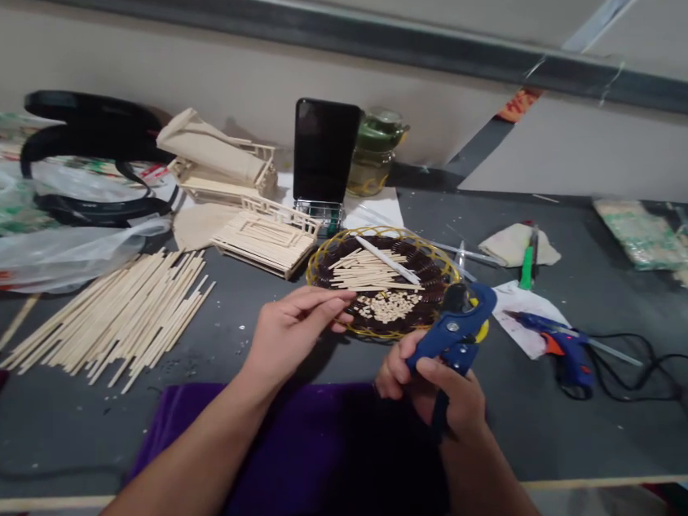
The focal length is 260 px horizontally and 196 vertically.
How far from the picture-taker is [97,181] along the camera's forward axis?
391 millimetres

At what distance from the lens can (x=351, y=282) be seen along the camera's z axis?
0.37m

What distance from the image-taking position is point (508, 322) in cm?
39.3

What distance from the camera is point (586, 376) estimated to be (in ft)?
1.10

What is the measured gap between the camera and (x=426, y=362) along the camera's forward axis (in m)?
0.22

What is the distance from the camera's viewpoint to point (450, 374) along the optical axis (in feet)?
0.69

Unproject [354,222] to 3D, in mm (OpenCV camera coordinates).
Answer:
(18, -80, 443)

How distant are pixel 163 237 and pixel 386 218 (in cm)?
36.5

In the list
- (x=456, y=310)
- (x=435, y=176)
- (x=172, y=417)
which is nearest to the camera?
(x=456, y=310)

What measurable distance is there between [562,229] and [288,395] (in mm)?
641

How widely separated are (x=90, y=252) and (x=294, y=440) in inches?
14.60

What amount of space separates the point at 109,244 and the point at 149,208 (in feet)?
0.28

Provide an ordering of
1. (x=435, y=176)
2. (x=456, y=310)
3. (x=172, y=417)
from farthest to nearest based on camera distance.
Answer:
(x=435, y=176), (x=172, y=417), (x=456, y=310)

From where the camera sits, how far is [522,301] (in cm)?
41.4

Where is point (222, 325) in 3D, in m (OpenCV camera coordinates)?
(-0.160, 0.118, 0.335)

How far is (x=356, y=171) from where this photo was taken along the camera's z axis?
0.42 meters

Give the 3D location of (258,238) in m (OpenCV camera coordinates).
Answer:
(-0.118, -0.036, 0.357)

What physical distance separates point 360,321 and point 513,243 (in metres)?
0.34

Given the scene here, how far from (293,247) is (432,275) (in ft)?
0.71

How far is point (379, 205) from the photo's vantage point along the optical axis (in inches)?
19.01

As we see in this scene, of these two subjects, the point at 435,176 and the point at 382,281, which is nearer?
the point at 382,281

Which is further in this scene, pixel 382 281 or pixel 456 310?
pixel 382 281
